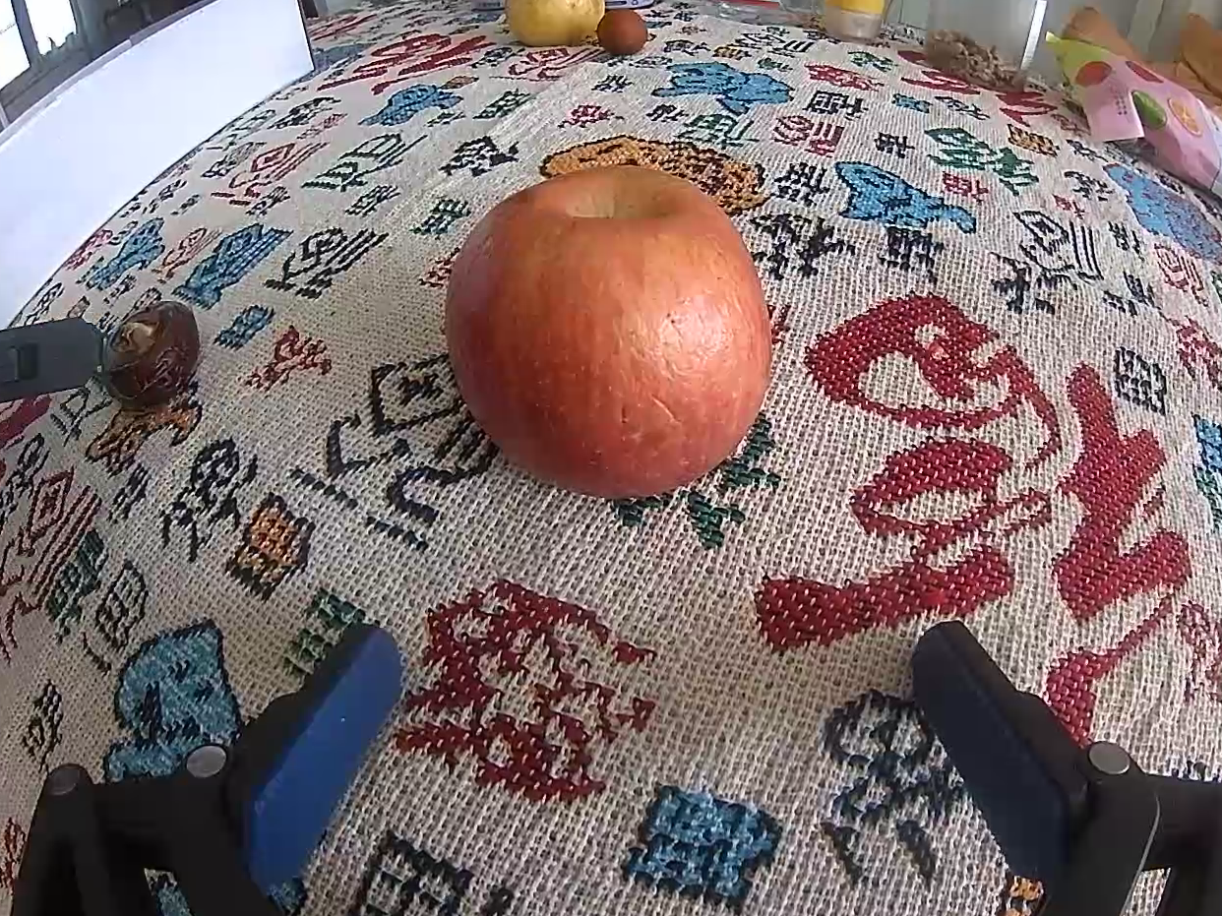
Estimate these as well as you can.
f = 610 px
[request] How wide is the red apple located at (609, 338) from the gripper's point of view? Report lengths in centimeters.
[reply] around 6cm
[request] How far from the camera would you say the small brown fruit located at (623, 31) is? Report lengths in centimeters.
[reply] around 30cm
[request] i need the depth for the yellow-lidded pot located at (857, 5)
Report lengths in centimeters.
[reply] around 33cm
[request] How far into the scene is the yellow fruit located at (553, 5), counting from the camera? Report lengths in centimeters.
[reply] around 30cm
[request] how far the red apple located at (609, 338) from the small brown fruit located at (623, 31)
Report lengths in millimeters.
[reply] around 309mm
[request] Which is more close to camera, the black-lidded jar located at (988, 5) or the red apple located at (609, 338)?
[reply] the red apple
